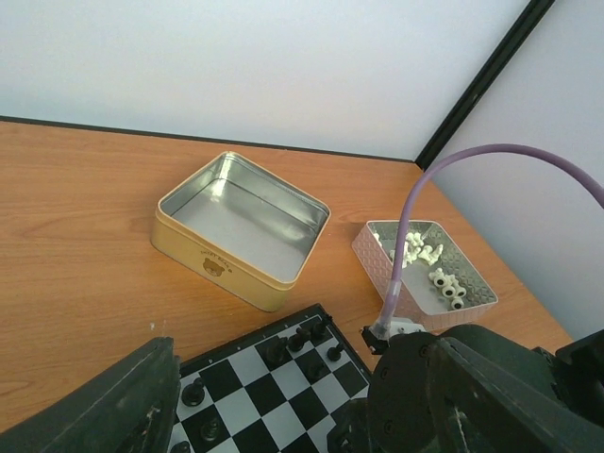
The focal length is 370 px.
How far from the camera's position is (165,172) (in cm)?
54.6

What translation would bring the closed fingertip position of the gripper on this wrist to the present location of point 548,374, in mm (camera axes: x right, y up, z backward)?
(113, -32, -72)

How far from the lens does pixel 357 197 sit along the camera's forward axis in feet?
2.316

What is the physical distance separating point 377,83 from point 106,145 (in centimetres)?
52.2

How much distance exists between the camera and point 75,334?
0.337 metres

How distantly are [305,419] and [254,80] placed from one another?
1.748 feet

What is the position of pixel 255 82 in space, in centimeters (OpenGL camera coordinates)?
(-7.6, 25.3, -64.2)

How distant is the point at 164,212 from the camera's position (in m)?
0.447

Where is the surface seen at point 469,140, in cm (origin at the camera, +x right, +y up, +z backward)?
(41.3, 21.2, -88.9)

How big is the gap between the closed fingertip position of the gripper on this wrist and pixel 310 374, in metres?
0.304

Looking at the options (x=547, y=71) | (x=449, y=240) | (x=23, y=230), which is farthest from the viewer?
(x=547, y=71)

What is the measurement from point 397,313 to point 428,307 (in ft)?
0.273

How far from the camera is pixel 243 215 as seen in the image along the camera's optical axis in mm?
541

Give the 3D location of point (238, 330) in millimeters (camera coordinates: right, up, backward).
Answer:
(-67, -113, -405)

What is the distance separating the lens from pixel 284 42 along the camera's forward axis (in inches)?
23.97

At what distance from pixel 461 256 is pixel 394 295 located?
37.5 cm

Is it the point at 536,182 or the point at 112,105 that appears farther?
the point at 536,182

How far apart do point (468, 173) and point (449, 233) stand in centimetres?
23.4

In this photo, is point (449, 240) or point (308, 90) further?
point (308, 90)

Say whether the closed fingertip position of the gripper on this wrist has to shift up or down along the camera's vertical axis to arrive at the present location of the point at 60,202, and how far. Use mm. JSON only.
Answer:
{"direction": "up", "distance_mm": 65}

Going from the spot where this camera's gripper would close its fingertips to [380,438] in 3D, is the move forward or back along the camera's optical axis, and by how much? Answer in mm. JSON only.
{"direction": "forward", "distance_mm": 74}

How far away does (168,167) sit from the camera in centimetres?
55.6

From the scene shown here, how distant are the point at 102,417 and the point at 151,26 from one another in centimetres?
57.9

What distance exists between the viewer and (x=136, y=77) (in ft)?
1.833

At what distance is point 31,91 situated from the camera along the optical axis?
1.694ft

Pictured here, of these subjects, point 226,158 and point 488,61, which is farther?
point 488,61

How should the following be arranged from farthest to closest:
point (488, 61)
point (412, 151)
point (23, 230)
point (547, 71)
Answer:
point (412, 151) > point (488, 61) > point (547, 71) > point (23, 230)
